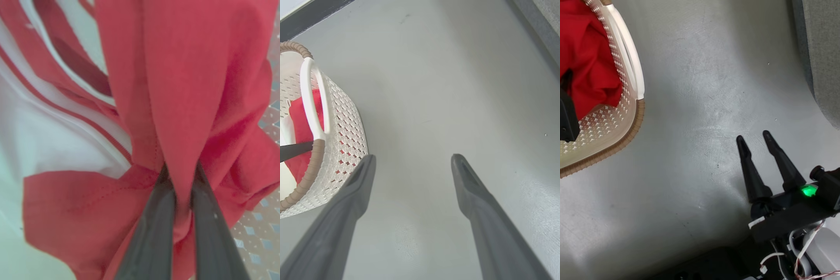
Pixel <19, 259> sits 14.2 cm from the camera.
In this image, the depth of pixel <0, 265> is roughly 13.8 cm.
Relative to the camera, pixel <10, 267> sits at a depth of 14.0 cm.
The estimated distance from pixel <10, 267> to pixel <28, 256> is 1.3 cm.
